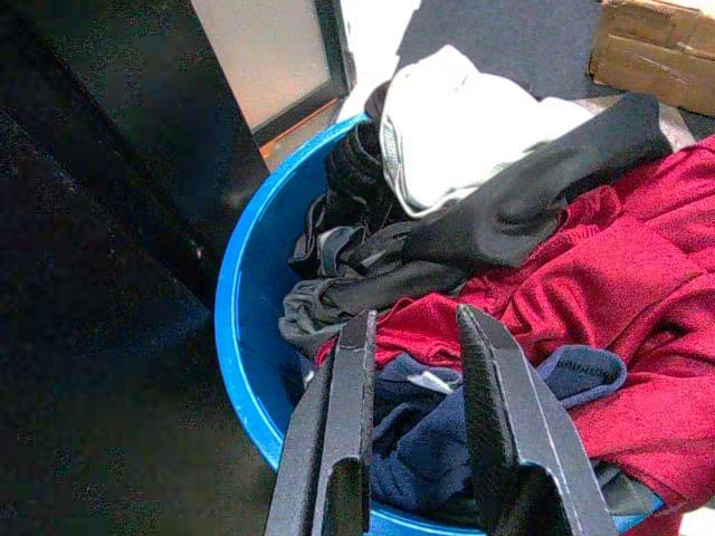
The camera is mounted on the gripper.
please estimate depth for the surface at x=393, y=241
about 12 in
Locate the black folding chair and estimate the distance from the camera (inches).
no black folding chair in view
